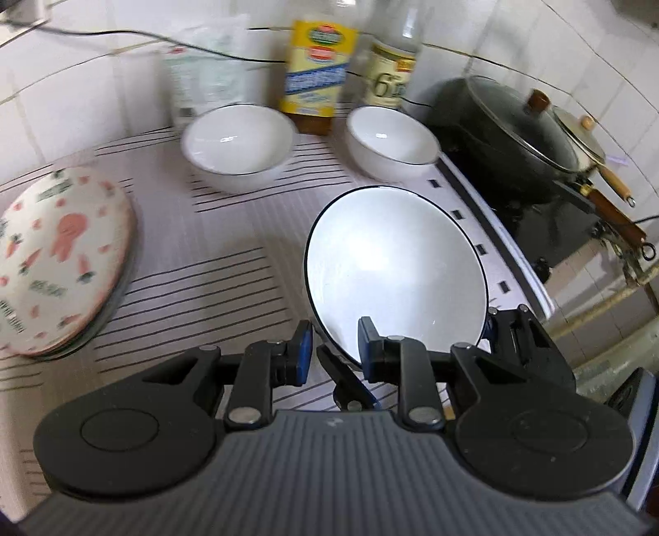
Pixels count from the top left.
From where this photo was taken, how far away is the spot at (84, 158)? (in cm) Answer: approximately 29.7 cm
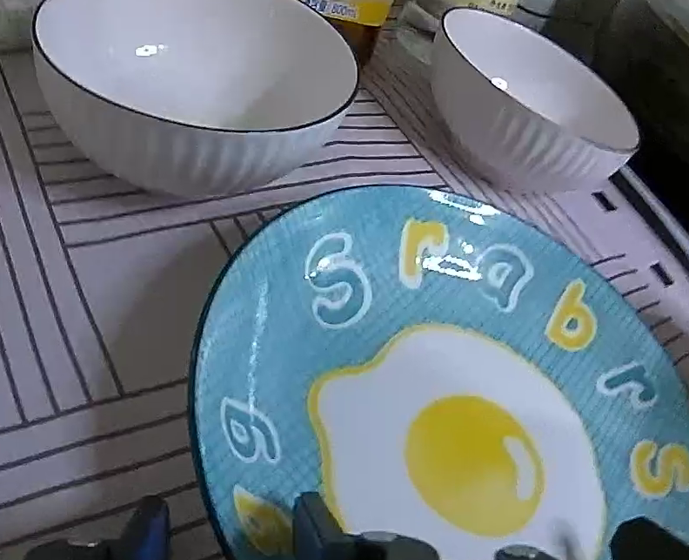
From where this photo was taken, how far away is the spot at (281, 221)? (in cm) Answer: approximately 20.3 cm
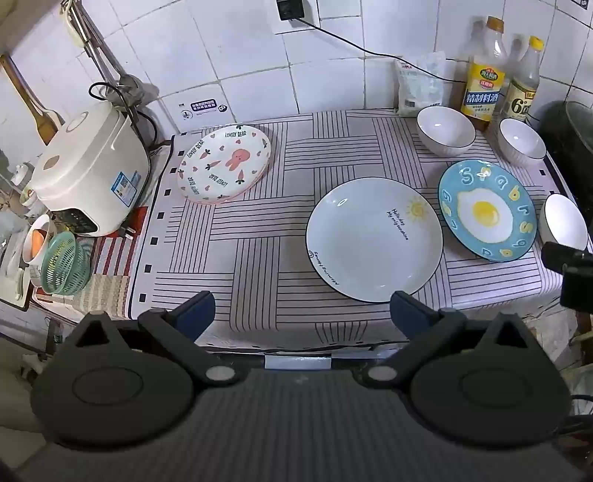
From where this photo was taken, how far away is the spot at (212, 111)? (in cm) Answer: approximately 57.6 cm
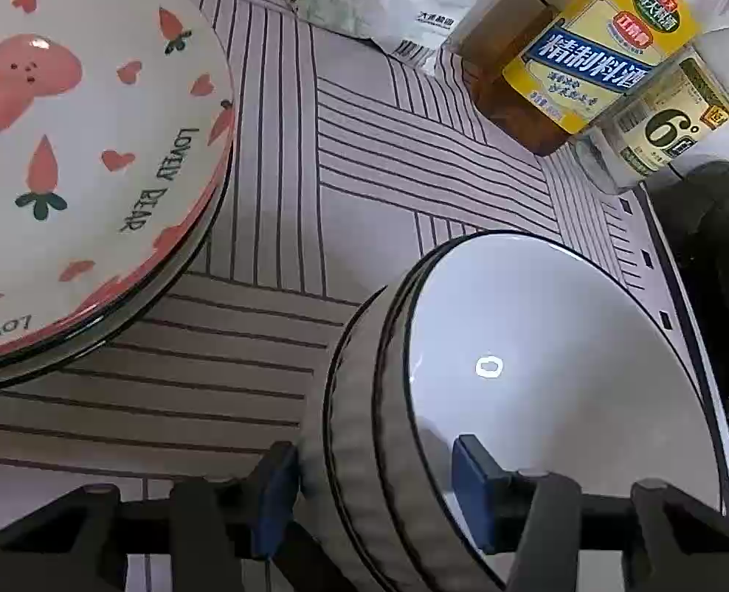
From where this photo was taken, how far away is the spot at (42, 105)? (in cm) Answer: approximately 17.0 cm
